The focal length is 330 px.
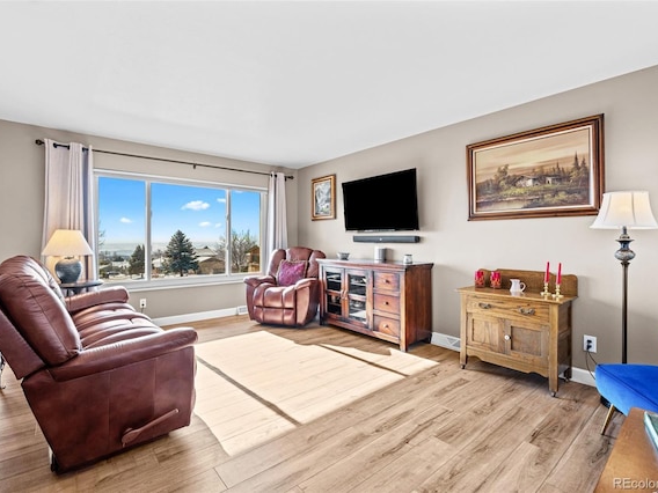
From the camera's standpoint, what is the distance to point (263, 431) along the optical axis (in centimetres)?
204

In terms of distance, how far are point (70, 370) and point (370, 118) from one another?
3.20 meters

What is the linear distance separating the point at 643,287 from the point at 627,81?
1537 millimetres

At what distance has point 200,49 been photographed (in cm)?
215

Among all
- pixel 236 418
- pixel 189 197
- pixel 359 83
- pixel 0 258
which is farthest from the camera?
pixel 189 197

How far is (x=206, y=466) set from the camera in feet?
5.60

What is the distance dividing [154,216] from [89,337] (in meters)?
2.75

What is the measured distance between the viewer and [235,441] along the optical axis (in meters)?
1.93

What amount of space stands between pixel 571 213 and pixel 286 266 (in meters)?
3.43

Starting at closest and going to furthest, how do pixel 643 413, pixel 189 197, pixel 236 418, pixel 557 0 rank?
pixel 643 413
pixel 557 0
pixel 236 418
pixel 189 197

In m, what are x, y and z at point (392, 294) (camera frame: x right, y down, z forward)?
(0.69, 0.53, 3.69)

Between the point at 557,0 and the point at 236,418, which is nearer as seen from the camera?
the point at 557,0

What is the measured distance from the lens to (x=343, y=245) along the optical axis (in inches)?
196

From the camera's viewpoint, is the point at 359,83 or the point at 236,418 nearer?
the point at 236,418

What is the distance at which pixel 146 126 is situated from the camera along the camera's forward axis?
11.8ft

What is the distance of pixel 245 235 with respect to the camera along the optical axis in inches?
211

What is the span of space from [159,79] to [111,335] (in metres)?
1.92

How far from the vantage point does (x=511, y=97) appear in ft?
9.83

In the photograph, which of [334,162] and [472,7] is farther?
[334,162]

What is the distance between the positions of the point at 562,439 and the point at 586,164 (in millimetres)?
2055

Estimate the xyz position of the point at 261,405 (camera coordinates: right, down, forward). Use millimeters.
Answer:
(-485, 1129, 2350)

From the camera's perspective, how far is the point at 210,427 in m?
2.07

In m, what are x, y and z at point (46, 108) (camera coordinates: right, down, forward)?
(-2.67, -1.31, 3.06)
